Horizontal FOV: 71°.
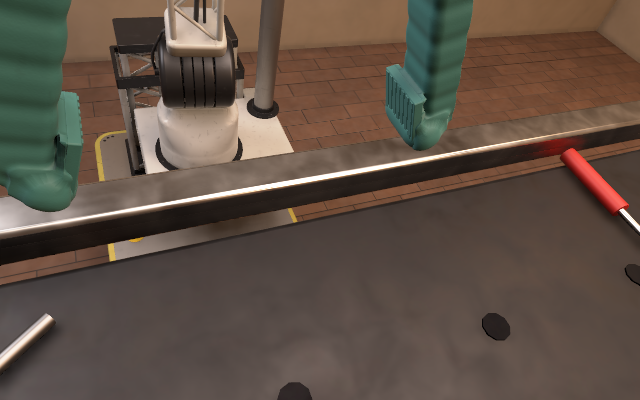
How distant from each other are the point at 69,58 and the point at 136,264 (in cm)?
191.4

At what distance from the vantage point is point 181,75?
2.846 ft

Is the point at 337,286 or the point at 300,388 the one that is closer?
the point at 300,388

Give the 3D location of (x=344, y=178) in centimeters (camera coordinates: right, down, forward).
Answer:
(3.3, -2.9, 60.4)

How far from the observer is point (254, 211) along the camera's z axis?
584mm

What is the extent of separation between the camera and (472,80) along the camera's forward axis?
100.77 inches

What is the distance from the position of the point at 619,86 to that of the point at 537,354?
9.657 ft

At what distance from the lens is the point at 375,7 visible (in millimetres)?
2443

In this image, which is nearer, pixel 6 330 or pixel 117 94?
pixel 6 330

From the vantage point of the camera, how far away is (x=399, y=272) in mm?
577

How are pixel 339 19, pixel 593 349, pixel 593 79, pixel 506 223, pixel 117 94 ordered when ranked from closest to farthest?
pixel 593 349 < pixel 506 223 < pixel 117 94 < pixel 339 19 < pixel 593 79

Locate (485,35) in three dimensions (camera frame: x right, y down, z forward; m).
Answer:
(1.081, -1.074, 2.924)

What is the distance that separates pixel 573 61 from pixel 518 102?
0.797m

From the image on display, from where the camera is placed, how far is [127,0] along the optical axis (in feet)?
6.365

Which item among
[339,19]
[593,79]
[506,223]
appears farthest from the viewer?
[593,79]

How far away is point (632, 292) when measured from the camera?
0.623 meters

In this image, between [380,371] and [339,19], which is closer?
[380,371]

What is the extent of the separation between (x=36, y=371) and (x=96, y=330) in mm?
61

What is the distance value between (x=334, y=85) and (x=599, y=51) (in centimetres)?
207.5

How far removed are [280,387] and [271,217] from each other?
877 mm

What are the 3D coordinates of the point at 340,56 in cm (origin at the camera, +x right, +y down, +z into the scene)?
(11.4, -79.6, 248.3)

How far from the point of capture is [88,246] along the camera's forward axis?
51.6 cm

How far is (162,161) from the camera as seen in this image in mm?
1053
